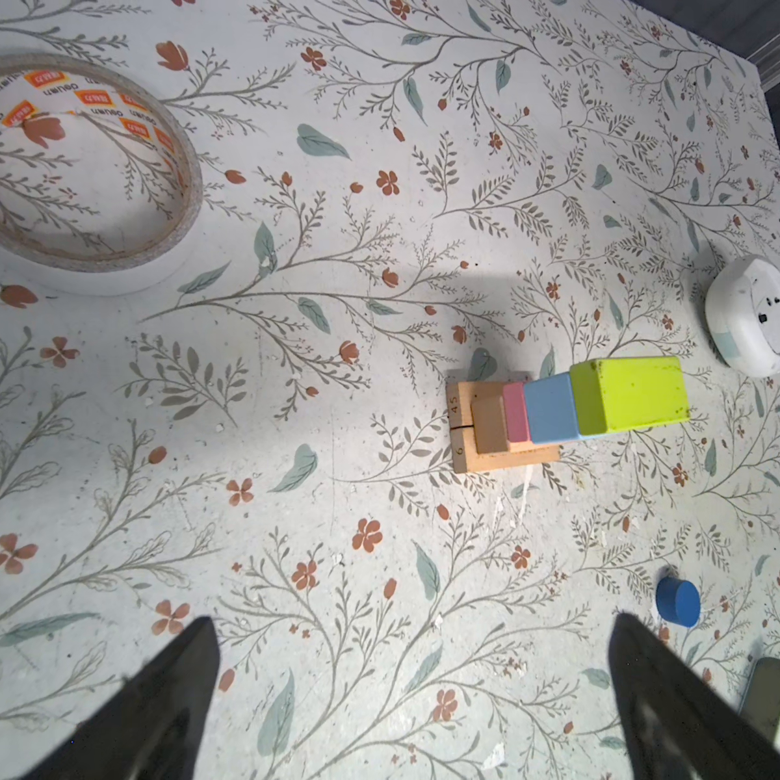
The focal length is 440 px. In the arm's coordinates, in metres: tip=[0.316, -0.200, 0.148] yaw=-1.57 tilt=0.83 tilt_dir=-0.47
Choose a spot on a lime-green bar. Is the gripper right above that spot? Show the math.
Lime-green bar: pixel (627, 391)
Spot straight below the gripper: (282, 572)
Error right in the picture ≈ 0.121 m
Error up in the picture ≈ 0.072 m
Picture right, in the arm's axes = (cos(yaw), sin(yaw)) = (cos(-1.57), sin(-1.57)) = (0.001, -1.000)
Picture up, in the arm's axes = (-sin(yaw), cos(yaw)) = (1.000, 0.001)
Move = error right · picture right + error up · picture up = 0.121 · (0.001, -1.000) + 0.072 · (1.000, 0.001) = (0.072, -0.121) m
Target = tip + move = (0.316, -0.200) + (0.072, -0.121) = (0.388, -0.321) m
Length of the move = √(0.072² + (-0.121)²) = 0.141 m
Lined up (within 0.02 m)? 0.141 ≥ 0.02, so no
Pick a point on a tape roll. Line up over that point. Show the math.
Tape roll: pixel (64, 166)
Spot straight below the gripper: (282, 572)
Error right in the picture ≈ -0.110 m
Error up in the picture ≈ 0.168 m
Picture right, in the arm's axes = (cos(yaw), sin(yaw)) = (cos(-1.57), sin(-1.57)) = (0.001, -1.000)
Picture up, in the arm's axes = (-sin(yaw), cos(yaw)) = (1.000, 0.001)
Move = error right · picture right + error up · picture up = -0.110 · (0.001, -1.000) + 0.168 · (1.000, 0.001) = (0.168, 0.110) m
Target = tip + move = (0.316, -0.200) + (0.168, 0.110) = (0.484, -0.090) m
Length of the move = √(0.168² + 0.110²) = 0.201 m
Lined up before the move (within 0.02 m)? 0.201 ≥ 0.02, so no
